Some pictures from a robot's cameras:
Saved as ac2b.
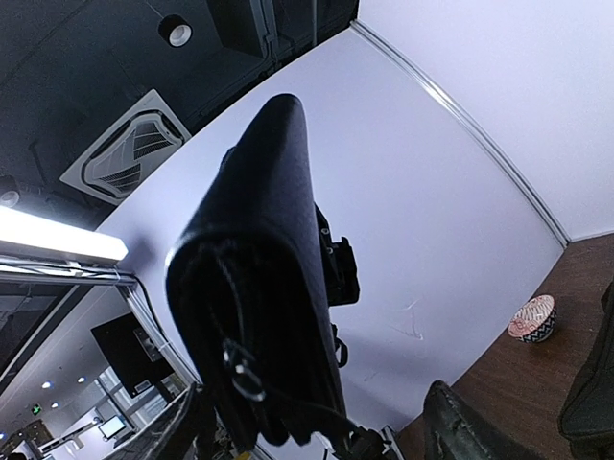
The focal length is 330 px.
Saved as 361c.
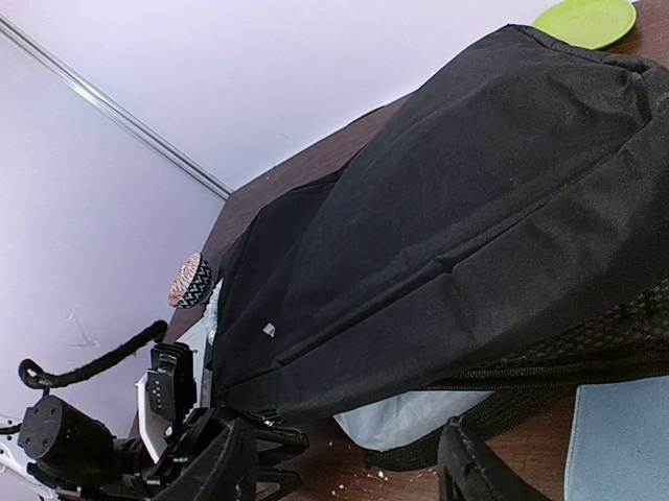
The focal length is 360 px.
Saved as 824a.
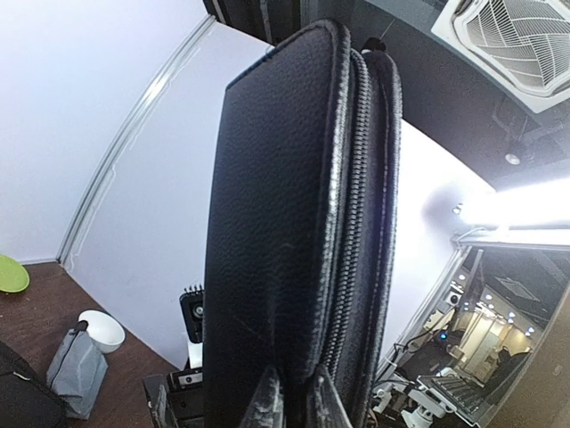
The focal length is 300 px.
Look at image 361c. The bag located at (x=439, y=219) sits 17.4 centimetres from the camera.
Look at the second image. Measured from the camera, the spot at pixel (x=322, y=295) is 22.7 centimetres away.
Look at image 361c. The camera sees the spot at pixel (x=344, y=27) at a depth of 48.3 centimetres.
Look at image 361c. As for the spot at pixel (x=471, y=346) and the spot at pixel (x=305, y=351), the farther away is the spot at pixel (x=305, y=351).
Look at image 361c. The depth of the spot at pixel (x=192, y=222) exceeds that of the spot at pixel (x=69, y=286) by 26.3 centimetres.
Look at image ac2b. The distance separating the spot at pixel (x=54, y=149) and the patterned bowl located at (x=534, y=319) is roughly 303.6 centimetres.
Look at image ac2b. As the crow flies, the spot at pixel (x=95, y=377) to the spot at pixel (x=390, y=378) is 373.9 centimetres.
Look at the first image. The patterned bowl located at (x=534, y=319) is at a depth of 52.2 centimetres.
